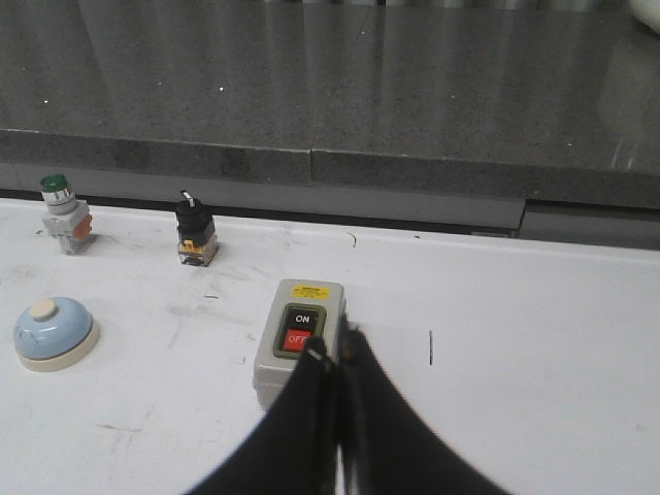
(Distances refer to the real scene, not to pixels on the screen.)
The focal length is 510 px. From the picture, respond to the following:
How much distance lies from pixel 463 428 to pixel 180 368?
224 mm

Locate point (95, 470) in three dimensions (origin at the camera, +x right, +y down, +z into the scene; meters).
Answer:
(-0.156, 0.159, 0.346)

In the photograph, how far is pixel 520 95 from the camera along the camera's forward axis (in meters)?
0.634

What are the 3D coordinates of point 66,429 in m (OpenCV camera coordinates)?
(-0.188, 0.140, 0.370)

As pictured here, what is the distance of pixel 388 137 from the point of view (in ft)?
1.765

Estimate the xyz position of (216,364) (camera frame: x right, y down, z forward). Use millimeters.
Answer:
(-91, 106, 417)

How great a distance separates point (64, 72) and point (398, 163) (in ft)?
1.631

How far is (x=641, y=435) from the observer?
1.190 ft

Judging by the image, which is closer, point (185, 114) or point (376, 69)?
point (185, 114)

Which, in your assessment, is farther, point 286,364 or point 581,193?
point 581,193

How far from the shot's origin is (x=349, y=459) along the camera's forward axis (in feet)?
0.277

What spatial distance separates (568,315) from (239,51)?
59.2 cm

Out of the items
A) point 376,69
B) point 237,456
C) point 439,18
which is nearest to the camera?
point 237,456

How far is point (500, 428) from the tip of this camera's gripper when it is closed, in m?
0.300

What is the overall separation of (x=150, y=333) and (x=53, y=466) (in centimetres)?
12.5

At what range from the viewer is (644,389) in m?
0.394

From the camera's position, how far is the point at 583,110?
0.591 metres

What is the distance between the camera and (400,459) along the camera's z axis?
0.067 metres

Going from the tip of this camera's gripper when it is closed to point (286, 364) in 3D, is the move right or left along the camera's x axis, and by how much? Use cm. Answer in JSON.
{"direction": "left", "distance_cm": 3.1}

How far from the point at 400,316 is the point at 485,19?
698 mm

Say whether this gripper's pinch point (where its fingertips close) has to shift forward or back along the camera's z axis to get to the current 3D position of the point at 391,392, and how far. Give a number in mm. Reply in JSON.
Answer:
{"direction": "back", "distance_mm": 30}

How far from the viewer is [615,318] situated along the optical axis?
0.454m

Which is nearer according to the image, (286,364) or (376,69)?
(286,364)

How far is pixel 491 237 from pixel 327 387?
499 millimetres

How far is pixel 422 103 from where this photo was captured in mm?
613

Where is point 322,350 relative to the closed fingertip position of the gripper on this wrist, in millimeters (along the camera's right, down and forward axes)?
(-4, -9, -15)

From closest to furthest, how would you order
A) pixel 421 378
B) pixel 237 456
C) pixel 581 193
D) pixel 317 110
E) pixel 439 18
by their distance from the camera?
pixel 237 456, pixel 421 378, pixel 581 193, pixel 317 110, pixel 439 18
